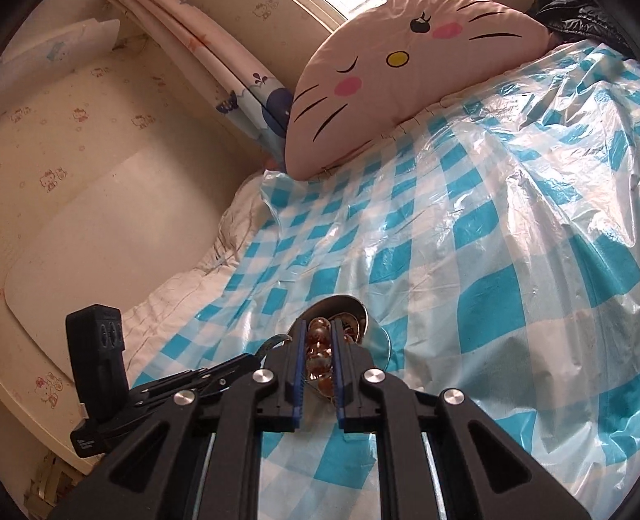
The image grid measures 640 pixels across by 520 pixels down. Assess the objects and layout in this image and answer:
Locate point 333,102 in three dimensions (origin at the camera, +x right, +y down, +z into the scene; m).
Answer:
(0.045, -0.522, 0.729)

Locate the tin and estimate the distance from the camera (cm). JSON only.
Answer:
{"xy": [358, 315], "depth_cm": 24.1}

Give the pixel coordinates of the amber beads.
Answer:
(317, 352)

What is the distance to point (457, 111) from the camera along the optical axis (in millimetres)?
494

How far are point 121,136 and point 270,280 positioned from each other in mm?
994

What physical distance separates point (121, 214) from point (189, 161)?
16.36 inches

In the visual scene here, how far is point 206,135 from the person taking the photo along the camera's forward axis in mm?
1107

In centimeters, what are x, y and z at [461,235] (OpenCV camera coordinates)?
(14.6, -2.6, 23.4)

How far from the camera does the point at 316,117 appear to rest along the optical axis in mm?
775

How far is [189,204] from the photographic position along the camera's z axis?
943 mm

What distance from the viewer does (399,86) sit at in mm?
615

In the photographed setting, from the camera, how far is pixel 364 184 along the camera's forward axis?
619 mm

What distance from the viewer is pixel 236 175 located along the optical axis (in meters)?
1.175

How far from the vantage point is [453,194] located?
0.304 metres

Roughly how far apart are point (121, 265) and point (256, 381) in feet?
2.963

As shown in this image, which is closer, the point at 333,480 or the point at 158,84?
the point at 333,480

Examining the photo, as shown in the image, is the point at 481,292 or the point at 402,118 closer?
the point at 481,292

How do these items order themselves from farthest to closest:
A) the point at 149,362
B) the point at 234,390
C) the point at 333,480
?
the point at 149,362 → the point at 333,480 → the point at 234,390

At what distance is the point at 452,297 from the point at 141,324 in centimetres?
63.4
